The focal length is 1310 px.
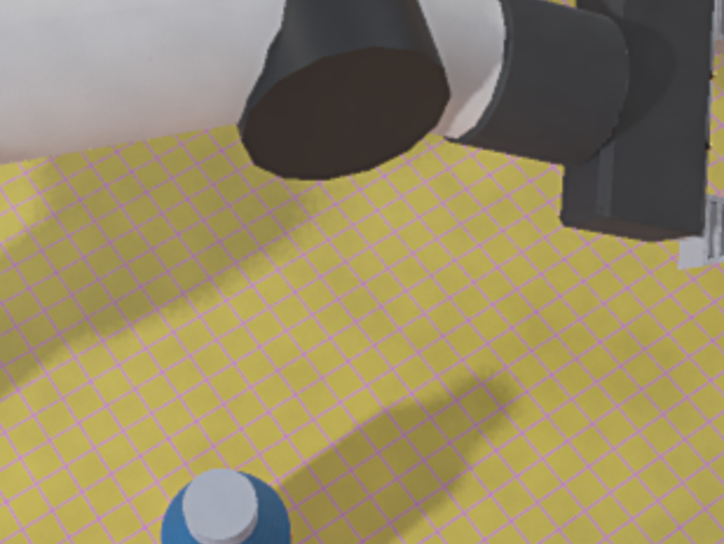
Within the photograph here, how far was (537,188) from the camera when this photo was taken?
0.757m

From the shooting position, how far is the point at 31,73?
0.446 meters

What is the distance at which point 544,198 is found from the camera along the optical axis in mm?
754

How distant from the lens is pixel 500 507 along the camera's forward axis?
664mm

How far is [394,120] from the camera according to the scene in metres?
0.531

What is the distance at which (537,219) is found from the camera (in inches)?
29.41
